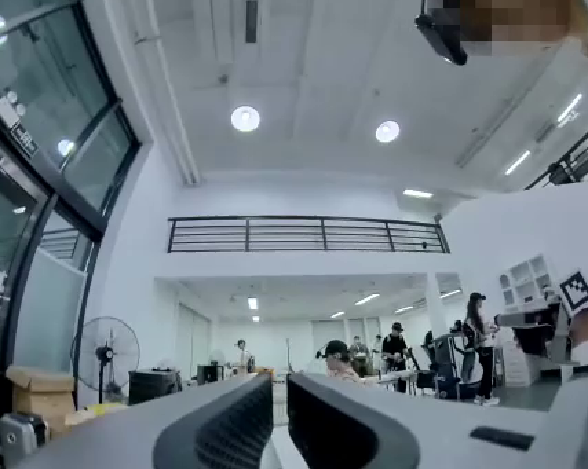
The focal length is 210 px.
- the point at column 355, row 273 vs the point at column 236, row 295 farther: The point at column 236, row 295.
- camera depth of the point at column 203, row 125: 451 cm.
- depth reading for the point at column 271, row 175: 515 cm.
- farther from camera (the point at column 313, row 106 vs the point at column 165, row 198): The point at column 313, row 106.
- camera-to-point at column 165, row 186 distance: 386 cm.
